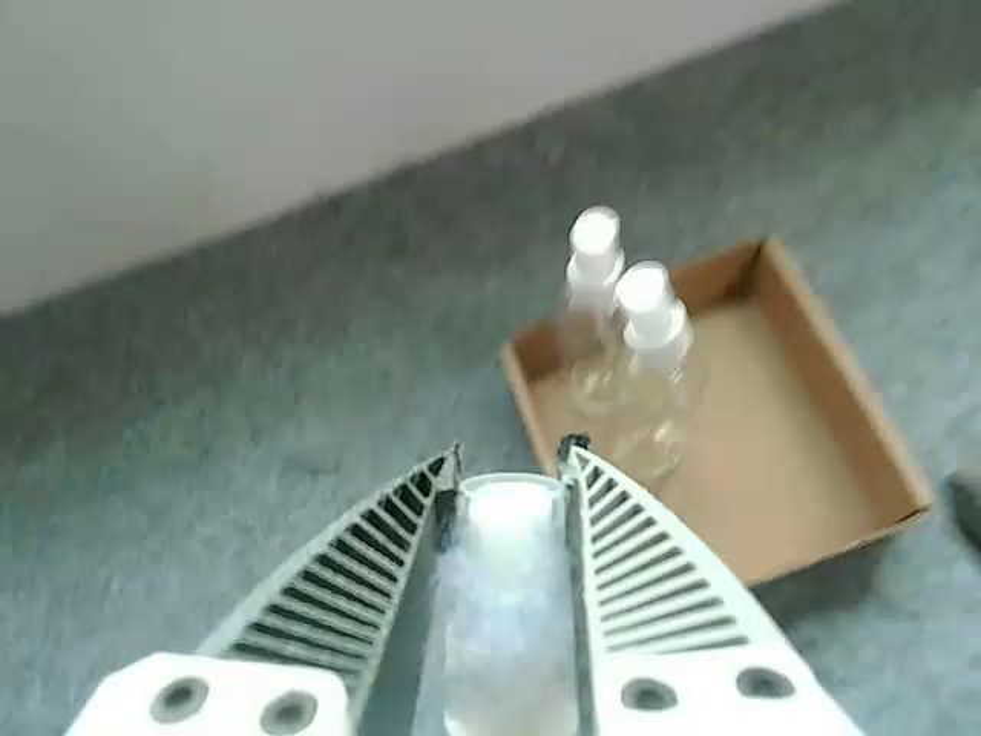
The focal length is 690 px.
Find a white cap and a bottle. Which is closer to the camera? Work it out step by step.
White cap: pixel (646, 295), depth ~ 25.3 cm
Bottle: pixel (590, 325), depth ~ 31.3 cm
Depths: 25.3 < 31.3
Closer to the camera: white cap
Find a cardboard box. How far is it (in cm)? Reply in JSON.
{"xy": [794, 474], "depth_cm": 35.9}
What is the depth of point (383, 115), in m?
0.452
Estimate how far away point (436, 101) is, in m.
0.454
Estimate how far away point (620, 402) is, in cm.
38.5
